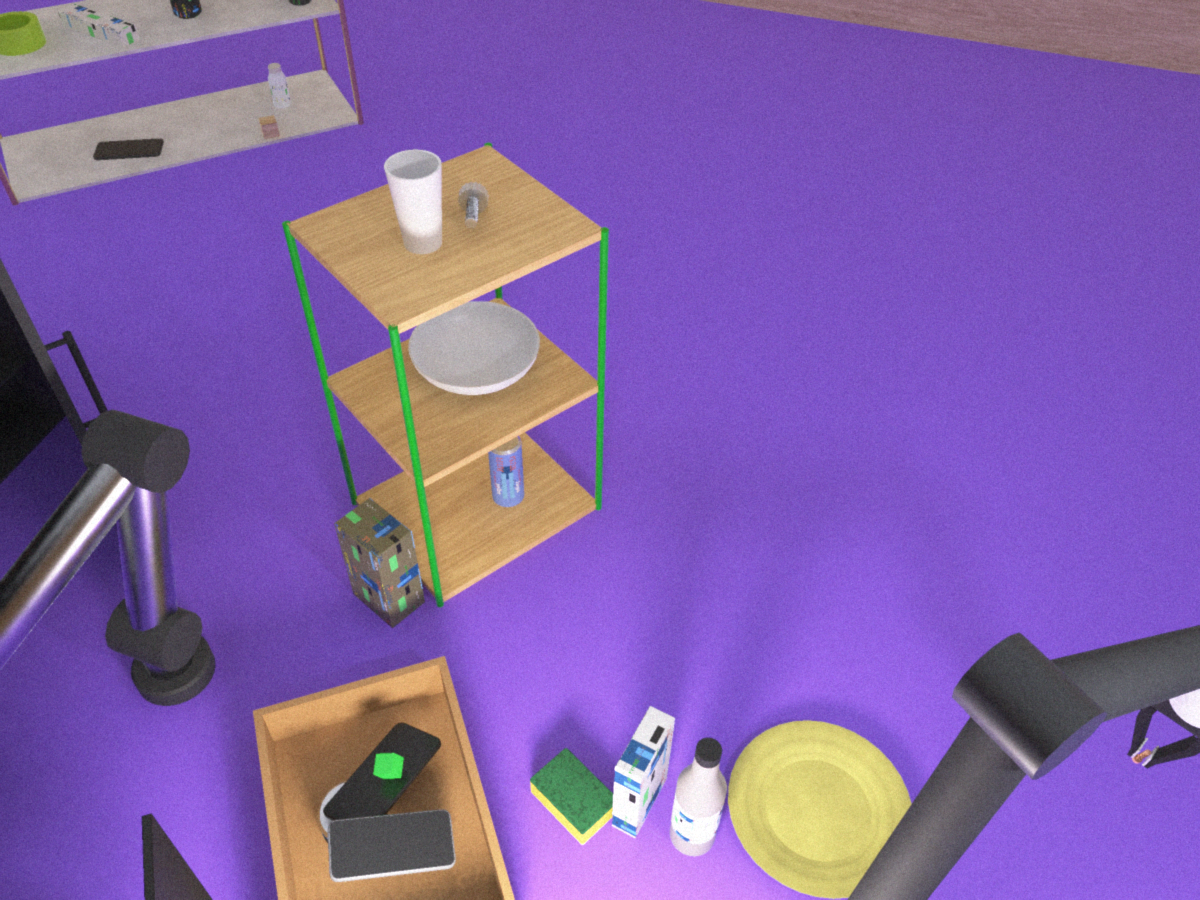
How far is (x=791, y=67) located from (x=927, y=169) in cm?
56.3

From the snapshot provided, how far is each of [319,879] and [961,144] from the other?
216.5 centimetres

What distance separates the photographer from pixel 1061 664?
1.906 ft

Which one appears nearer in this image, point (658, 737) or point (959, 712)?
point (658, 737)

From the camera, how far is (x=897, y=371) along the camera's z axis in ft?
6.403

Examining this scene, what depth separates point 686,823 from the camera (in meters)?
1.255

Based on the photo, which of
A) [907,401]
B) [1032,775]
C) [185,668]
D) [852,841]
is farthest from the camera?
[907,401]

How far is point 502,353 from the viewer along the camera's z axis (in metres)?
1.540

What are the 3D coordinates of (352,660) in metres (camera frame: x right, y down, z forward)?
(-0.362, 0.308, 1.505)

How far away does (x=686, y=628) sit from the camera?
1551 millimetres

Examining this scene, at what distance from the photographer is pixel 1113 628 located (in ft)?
5.128

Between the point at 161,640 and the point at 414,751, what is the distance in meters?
0.364

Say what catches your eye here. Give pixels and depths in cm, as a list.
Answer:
- phone (390,845): 125.4 cm
- box (642,771): 121.5 cm

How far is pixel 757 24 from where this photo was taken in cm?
295.2

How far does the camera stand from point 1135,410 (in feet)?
6.197

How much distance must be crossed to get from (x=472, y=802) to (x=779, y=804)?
0.405 m

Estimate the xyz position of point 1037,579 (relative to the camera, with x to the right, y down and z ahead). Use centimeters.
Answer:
(69.0, 20.4, 162.4)
